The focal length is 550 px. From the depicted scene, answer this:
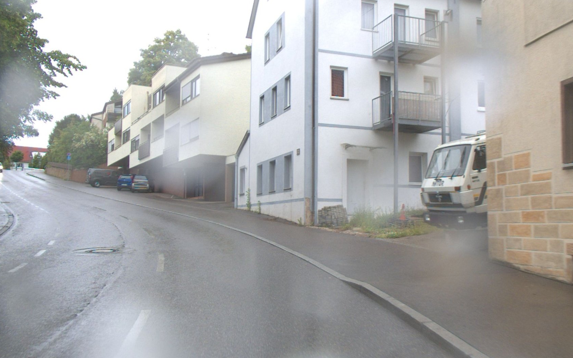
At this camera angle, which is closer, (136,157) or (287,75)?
(287,75)

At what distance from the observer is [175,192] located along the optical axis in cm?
4578

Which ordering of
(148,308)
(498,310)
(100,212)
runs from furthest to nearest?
1. (100,212)
2. (148,308)
3. (498,310)

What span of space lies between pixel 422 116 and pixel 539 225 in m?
10.9

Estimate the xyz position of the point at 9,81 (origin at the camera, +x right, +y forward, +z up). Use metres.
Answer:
(-7.04, 14.29, 2.38)

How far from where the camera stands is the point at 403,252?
1229 centimetres

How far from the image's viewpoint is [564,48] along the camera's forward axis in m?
7.96

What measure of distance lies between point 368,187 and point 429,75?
16.3 feet

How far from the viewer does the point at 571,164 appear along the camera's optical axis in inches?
311

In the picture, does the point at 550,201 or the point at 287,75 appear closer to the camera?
the point at 550,201

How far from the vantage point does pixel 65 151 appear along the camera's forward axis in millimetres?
74424

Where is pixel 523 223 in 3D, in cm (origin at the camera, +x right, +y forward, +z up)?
(389, 890, -70)

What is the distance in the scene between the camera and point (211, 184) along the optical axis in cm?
3909

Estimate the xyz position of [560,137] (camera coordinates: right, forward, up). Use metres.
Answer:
(4.10, 8.08, 0.59)

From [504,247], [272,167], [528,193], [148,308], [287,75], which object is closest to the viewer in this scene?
[148,308]

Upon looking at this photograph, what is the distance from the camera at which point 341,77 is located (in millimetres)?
20215

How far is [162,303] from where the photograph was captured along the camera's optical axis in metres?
7.53

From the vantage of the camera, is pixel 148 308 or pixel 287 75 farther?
pixel 287 75

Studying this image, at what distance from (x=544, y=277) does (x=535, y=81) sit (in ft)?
9.73

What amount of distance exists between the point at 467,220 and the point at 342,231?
5.50 meters

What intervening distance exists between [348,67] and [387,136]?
2.81m

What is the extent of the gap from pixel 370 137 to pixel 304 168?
278cm

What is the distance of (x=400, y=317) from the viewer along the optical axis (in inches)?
249
